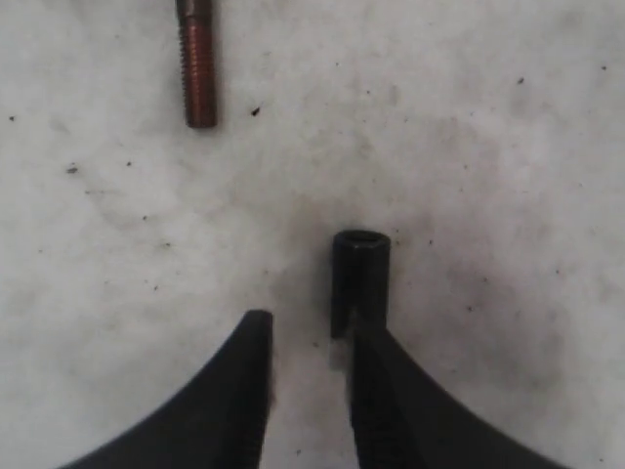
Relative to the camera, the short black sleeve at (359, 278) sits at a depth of 14.4 centimetres.
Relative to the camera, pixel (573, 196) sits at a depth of 16.4 centimetres.
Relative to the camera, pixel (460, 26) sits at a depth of 14.7 centimetres.
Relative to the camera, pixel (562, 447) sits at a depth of 18.5 centimetres.
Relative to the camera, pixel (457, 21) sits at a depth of 14.7 centimetres.
